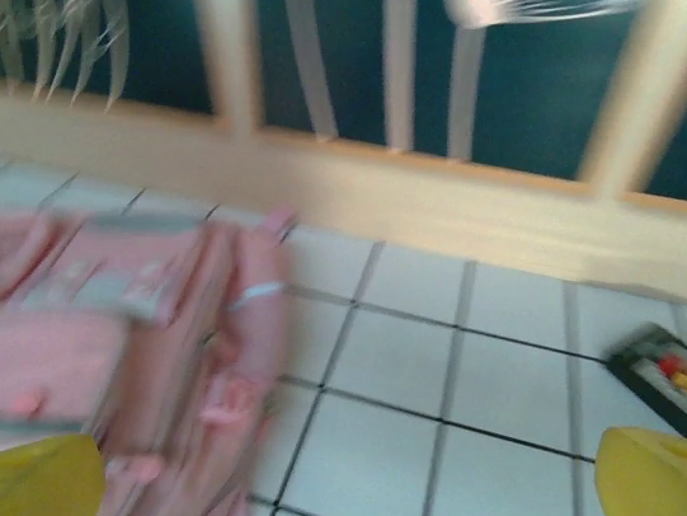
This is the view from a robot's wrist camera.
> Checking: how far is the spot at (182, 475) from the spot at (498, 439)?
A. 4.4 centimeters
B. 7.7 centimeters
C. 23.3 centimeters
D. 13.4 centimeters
C. 23.3 centimeters
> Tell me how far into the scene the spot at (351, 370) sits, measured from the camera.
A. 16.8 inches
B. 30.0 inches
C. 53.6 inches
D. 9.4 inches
A. 16.8 inches
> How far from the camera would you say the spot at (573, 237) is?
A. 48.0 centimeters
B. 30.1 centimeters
A. 48.0 centimeters
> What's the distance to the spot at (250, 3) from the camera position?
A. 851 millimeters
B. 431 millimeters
B. 431 millimeters
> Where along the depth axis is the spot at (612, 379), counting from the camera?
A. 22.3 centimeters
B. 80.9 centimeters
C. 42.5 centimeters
C. 42.5 centimeters
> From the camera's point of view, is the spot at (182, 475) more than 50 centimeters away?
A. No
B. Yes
A. No
